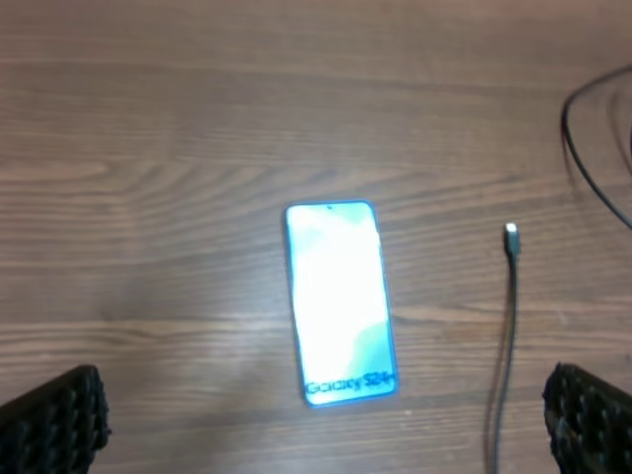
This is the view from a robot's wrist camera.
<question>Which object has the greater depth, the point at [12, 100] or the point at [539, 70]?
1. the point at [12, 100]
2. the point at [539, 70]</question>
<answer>2</answer>
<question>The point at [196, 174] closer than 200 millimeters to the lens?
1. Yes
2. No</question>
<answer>2</answer>
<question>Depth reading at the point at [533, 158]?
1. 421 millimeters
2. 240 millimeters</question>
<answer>1</answer>
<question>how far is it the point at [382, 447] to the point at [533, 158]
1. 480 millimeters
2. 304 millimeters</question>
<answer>2</answer>
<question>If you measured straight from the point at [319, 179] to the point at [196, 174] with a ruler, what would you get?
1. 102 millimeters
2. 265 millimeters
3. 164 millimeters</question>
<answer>1</answer>
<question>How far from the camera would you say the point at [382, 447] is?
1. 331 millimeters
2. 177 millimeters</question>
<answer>1</answer>
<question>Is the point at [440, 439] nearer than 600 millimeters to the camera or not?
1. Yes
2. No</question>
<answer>1</answer>
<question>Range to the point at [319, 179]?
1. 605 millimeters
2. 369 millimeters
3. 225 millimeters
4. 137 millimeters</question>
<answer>2</answer>
